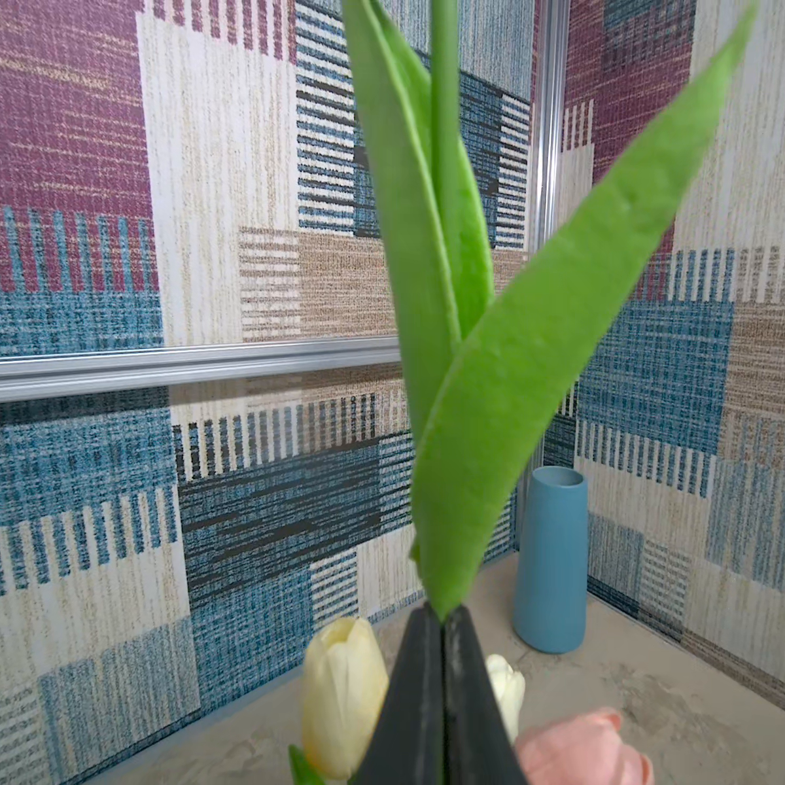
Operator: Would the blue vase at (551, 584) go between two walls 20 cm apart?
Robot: Yes
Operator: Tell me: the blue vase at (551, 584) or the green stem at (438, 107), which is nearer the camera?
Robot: green stem
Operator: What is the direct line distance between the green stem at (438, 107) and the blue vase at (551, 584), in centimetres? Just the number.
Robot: 58.9
